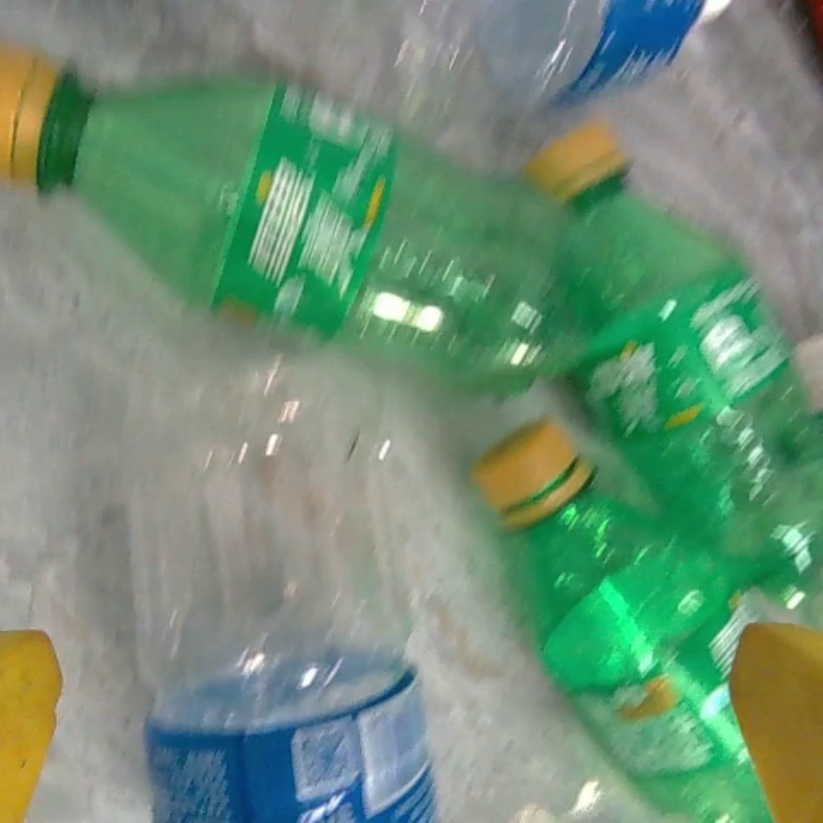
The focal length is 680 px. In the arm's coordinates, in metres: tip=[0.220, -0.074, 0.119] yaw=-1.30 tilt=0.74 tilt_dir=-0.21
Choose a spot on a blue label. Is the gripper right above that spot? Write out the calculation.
Blue label: pixel (290, 755)
Going straight down, the gripper lands at: (245, 604)
Offset right in the picture: about -0.003 m
Offset up in the picture: about -0.023 m
Picture right, in the arm's axes = (cos(yaw), sin(yaw)) = (cos(-1.30), sin(-1.30)) = (0.267, -0.964)
Picture up, in the arm's axes = (-sin(yaw), cos(yaw)) = (0.964, 0.267)
Move = offset right * picture right + offset up * picture up = -0.003 * (0.267, -0.964) + (-0.023) * (0.964, 0.267) = (-0.023, -0.003) m
New position = tip + move = (0.220, -0.074) + (-0.023, -0.003) = (0.197, -0.077) m
Length of the move = sqrt((-0.023)^2 + (-0.003)^2) = 0.023 m
Lined up (within 0.02 m)? 0.023 >= 0.02, so no
